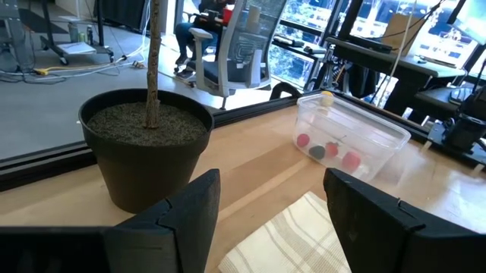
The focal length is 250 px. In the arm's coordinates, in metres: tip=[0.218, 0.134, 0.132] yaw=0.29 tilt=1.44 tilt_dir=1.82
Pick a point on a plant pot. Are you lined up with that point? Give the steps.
Plant pot: at (146, 171)
Where the gripper would land if it went straight down: below the image
Gap right in the image ≈ -0.077 m
Gap up in the image ≈ 0.079 m
Image right, in the arm's axes = (cos(yaw), sin(yaw)) = (cos(0.29), sin(0.29)) = (0.958, 0.286)
Image up, in the arm's axes = (-sin(yaw), cos(yaw)) = (-0.286, 0.958)
Move = gap right * image right + gap up * image up = -0.077 * (0.958, 0.286) + 0.079 * (-0.286, 0.958) = (-0.096, 0.054) m
Target = tip + move = (0.218, 0.134) + (-0.096, 0.054) = (0.122, 0.188) m
Distance to move = sqrt((-0.096)^2 + 0.054^2) = 0.110 m
Lined up (within 0.02 m)? 0.110 >= 0.02, so no
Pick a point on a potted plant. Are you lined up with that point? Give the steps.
Potted plant: at (147, 126)
Where the gripper would land if it went straight down: below the image
Gap right in the image ≈ -0.089 m
Gap up in the image ≈ 0.116 m
Image right, in the arm's axes = (cos(yaw), sin(yaw)) = (cos(0.29), sin(0.29)) = (0.958, 0.286)
Image up, in the arm's axes = (-sin(yaw), cos(yaw)) = (-0.286, 0.958)
Move = gap right * image right + gap up * image up = -0.089 * (0.958, 0.286) + 0.116 * (-0.286, 0.958) = (-0.118, 0.086) m
Target = tip + move = (0.218, 0.134) + (-0.118, 0.086) = (0.100, 0.220) m
Distance to move = sqrt((-0.118)^2 + 0.086^2) = 0.146 m
Lined up (within 0.02 m)? 0.146 >= 0.02, so no
